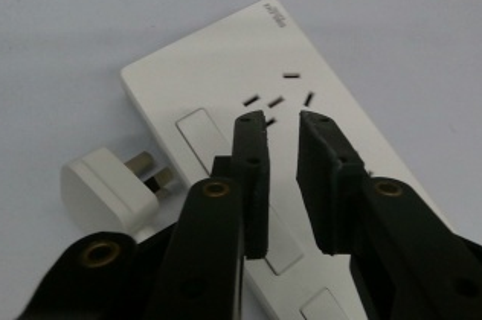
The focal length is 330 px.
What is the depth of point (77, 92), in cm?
16.0
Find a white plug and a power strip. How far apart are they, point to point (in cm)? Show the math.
White plug: pixel (110, 200), depth: about 11.4 cm
Power strip: pixel (246, 66), depth: about 15.1 cm
Offset across the image: about 7.1 cm
Depth offset = 15.1 - 11.4 = 3.7 cm
Straight-line distance = sqrt(offset across the image^2 + depth offset^2) = sqrt(7.1^2 + 3.7^2) = 8.0 cm
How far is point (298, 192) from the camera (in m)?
0.139
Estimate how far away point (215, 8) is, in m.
0.186
